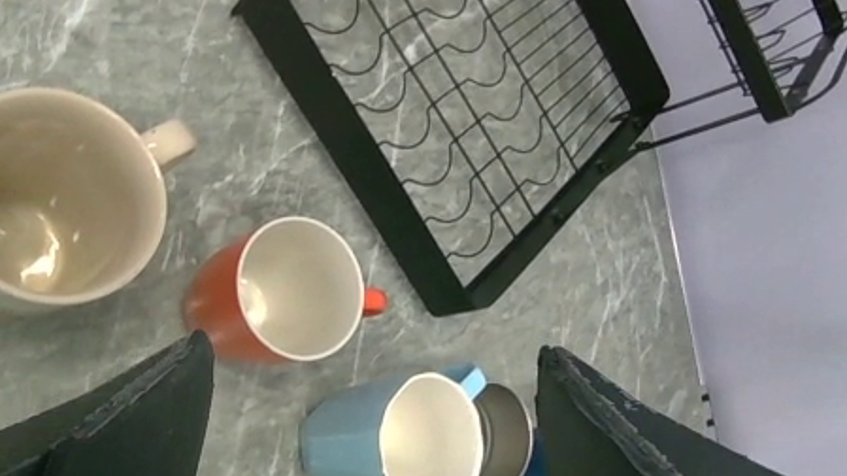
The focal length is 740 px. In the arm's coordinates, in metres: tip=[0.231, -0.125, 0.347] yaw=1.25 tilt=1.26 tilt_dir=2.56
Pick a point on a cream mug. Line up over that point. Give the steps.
Cream mug: pixel (48, 199)
Going straight down, the gripper lands at: (7, 434)
Gap right in the picture ≈ -0.004 m
Gap up in the picture ≈ 0.127 m
Picture right, in the arm's axes = (cos(yaw), sin(yaw)) = (cos(1.25), sin(1.25)) = (0.315, 0.949)
Picture up, in the arm's axes = (-sin(yaw), cos(yaw)) = (-0.949, 0.315)
Move = gap right × picture right + gap up × picture up = -0.004 × (0.315, 0.949) + 0.127 × (-0.949, 0.315) = (-0.122, 0.036) m
Goal = tip + move = (0.231, -0.125) + (-0.122, 0.036) = (0.109, -0.089) m
Length of the move = √((-0.122)² + 0.036²) = 0.127 m
Lined up before moving (within 0.02 m)? 0.127 ≥ 0.02, so no
